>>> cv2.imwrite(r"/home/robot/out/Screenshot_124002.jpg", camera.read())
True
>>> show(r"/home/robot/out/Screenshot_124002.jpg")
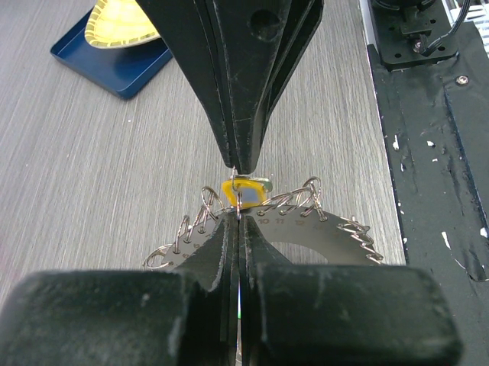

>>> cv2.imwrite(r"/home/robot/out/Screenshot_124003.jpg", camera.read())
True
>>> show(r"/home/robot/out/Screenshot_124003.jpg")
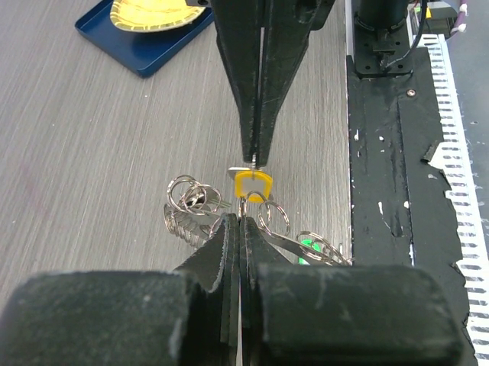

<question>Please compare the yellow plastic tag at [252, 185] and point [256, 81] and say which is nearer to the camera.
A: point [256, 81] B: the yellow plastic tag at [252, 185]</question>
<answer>A</answer>
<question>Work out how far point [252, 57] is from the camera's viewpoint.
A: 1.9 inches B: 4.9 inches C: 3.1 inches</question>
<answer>B</answer>
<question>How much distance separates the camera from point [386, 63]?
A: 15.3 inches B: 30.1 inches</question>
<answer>A</answer>
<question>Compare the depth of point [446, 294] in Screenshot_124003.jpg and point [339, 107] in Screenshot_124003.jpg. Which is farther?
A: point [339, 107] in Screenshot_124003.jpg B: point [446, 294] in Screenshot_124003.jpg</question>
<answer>A</answer>
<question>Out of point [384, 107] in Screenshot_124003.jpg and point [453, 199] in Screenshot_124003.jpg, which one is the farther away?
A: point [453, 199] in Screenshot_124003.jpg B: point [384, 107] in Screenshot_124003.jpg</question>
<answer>B</answer>
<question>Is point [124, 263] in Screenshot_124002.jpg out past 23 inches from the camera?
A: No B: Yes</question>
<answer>A</answer>
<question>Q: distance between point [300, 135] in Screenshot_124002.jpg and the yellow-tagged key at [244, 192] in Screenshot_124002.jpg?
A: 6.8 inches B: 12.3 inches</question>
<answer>A</answer>
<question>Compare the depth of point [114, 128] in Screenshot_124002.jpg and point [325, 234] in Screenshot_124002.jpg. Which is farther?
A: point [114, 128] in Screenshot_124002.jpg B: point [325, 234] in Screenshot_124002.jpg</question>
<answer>A</answer>
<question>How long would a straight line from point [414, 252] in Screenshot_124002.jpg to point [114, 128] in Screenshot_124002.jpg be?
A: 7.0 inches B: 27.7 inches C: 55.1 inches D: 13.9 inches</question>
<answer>D</answer>
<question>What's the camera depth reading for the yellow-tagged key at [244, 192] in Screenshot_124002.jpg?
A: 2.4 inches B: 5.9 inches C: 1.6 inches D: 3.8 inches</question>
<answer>B</answer>
